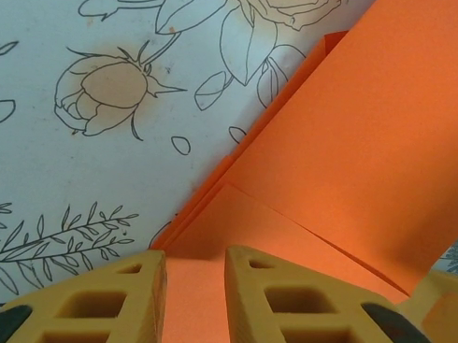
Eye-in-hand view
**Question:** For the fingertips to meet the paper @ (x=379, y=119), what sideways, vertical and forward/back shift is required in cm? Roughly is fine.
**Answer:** 5 cm right, 3 cm up, 3 cm forward

